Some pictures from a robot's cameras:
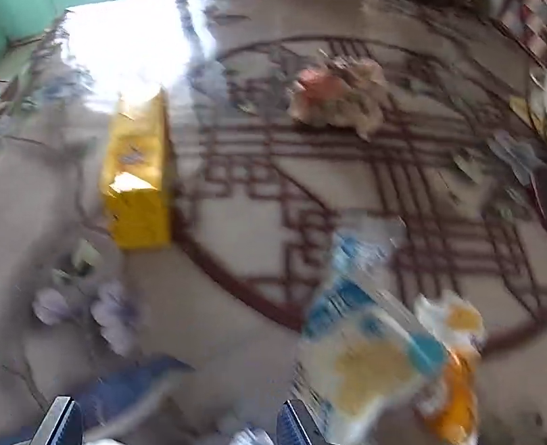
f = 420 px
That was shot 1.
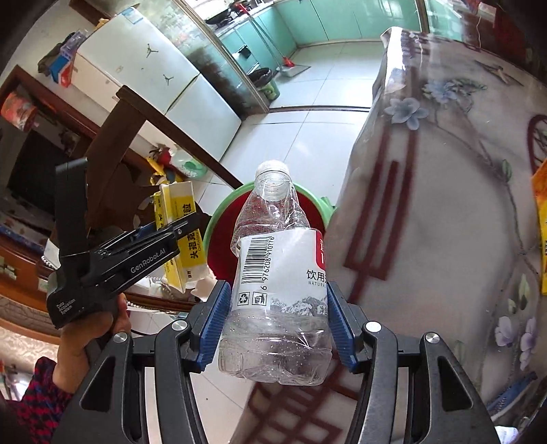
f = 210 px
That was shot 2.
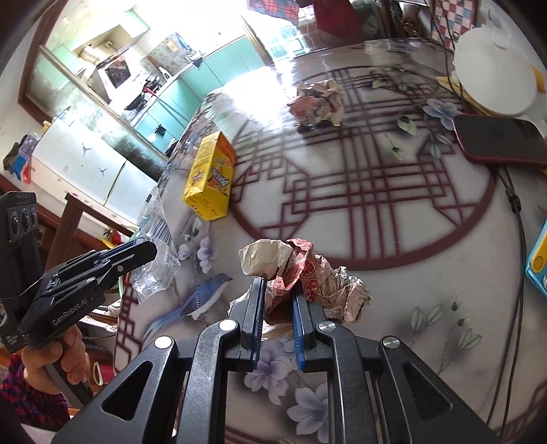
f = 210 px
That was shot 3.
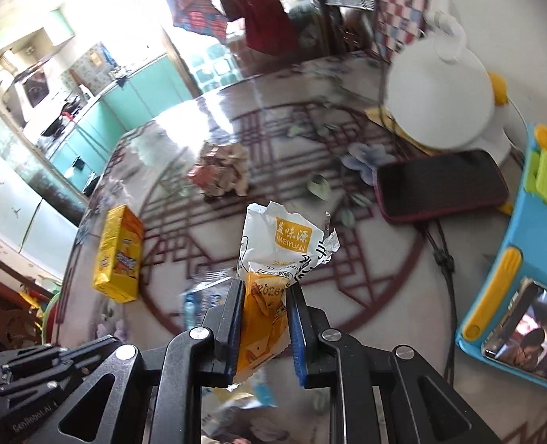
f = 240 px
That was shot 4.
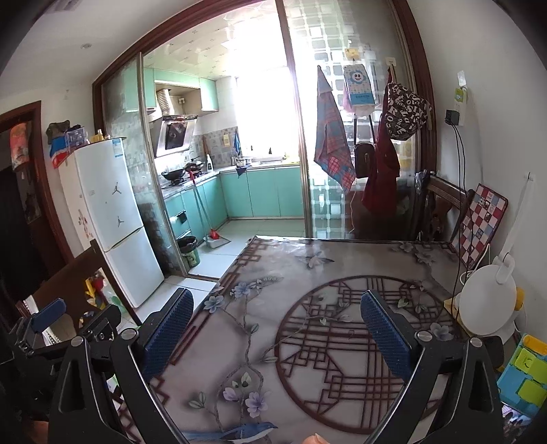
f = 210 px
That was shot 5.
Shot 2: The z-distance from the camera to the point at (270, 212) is 14.0 cm.
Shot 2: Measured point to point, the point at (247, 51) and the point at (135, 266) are 206.5 cm apart.
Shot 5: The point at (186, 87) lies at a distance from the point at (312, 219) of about 259.2 cm.
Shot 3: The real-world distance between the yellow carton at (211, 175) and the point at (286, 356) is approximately 22.9 cm.
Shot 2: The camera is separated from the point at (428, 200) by 16.1 cm.
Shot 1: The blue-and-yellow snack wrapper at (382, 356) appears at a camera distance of 21.1 cm.
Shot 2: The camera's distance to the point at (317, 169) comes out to 114.0 cm.
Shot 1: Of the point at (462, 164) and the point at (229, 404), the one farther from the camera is the point at (462, 164).
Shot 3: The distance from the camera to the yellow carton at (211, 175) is 26.1 cm.
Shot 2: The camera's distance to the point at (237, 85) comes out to 137.2 cm.
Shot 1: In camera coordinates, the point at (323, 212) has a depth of 31.5 cm.
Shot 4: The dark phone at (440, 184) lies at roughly 22.6 cm from the camera.
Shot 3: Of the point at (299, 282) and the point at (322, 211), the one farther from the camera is the point at (322, 211).
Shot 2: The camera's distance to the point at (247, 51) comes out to 137.2 cm.
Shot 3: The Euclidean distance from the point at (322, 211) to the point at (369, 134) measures 13.2 cm.
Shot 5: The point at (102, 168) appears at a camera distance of 118.0 cm.
